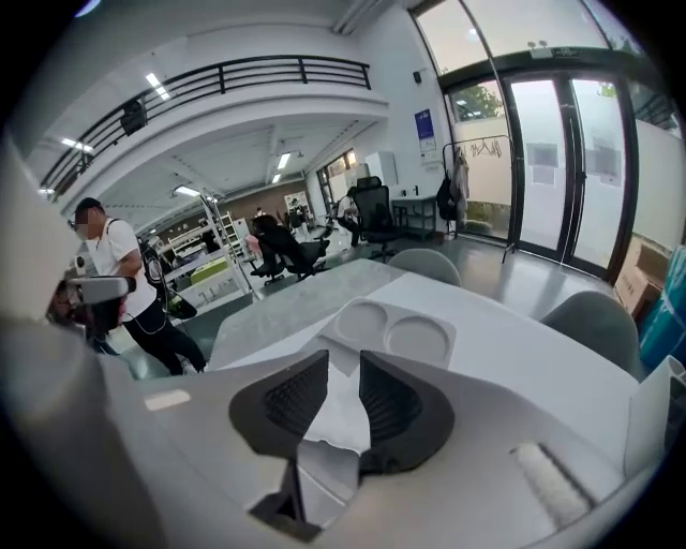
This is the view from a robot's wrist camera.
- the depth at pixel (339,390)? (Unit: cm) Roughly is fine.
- Roughly 23 centimetres from the viewpoint.
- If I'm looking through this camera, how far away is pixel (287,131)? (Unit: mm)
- Roughly 2405 millimetres.
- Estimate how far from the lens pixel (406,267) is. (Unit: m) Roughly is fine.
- That's 0.57 metres.
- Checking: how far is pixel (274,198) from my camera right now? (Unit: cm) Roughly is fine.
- Depth: 477 centimetres.
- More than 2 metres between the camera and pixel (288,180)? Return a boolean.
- True
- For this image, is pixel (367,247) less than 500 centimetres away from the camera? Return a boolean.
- True
